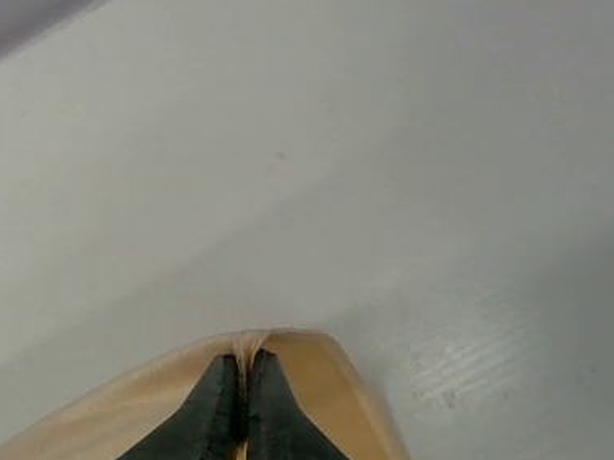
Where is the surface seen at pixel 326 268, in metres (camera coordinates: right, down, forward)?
(0.009, 0.019, 0.321)

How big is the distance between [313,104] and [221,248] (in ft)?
0.299

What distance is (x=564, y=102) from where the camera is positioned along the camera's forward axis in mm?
334

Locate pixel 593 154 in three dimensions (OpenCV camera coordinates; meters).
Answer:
(0.140, -0.036, 0.325)

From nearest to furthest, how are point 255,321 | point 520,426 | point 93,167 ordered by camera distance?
point 520,426, point 255,321, point 93,167

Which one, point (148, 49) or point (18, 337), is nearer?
point (18, 337)

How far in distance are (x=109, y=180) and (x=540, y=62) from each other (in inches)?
9.20

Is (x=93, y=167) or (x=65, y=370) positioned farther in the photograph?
(x=93, y=167)

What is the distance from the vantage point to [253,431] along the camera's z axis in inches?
3.71

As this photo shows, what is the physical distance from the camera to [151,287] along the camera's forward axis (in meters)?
0.327

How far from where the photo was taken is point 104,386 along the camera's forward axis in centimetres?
31.1

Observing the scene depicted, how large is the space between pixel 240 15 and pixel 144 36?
5.6 cm

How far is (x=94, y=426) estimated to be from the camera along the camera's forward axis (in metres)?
0.277

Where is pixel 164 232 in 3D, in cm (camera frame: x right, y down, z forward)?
(-7.5, 0.1, 33.5)

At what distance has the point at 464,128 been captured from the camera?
1.099 feet

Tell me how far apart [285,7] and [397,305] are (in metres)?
0.177

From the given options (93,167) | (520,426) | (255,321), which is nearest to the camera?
(520,426)

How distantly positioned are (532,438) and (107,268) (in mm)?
225

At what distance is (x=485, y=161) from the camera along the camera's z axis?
32.9 cm

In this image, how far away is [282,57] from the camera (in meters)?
0.357

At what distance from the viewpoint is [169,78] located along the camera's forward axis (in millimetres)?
360

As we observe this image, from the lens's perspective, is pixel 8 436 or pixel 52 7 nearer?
pixel 8 436

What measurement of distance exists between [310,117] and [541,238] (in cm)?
13.2
